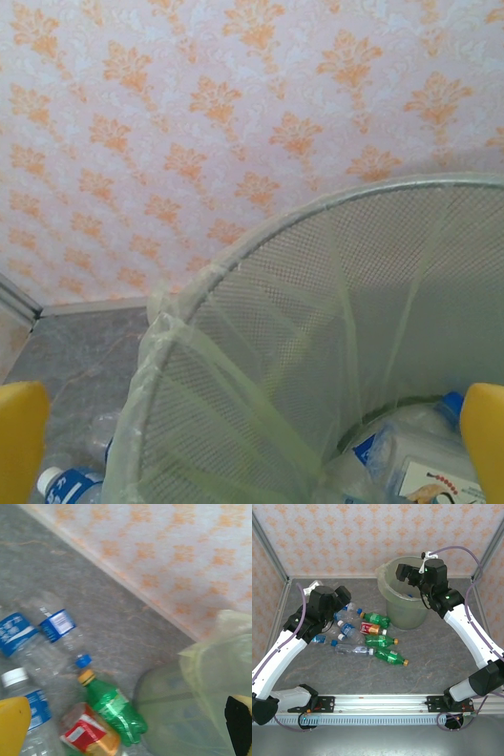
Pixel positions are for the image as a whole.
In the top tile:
From the lens, the liner at (162, 346) is about 0.228 m away.
To line up with the liner at (162, 346), the gripper must shift left.
